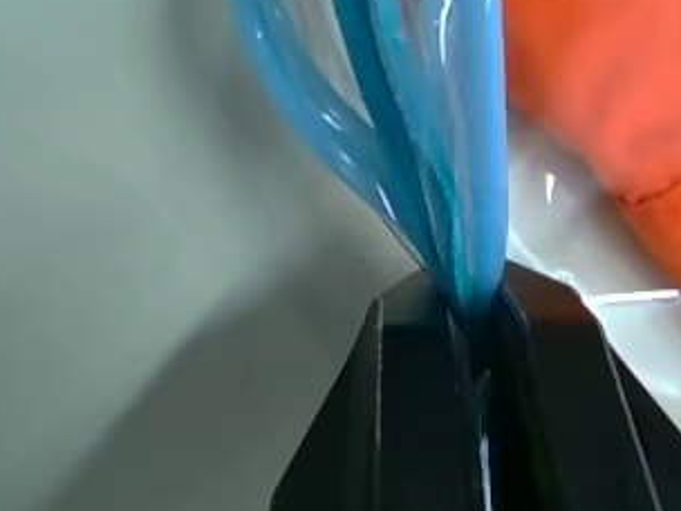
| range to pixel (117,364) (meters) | 0.098 |
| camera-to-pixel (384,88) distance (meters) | 0.095 |
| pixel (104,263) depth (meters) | 0.101 |
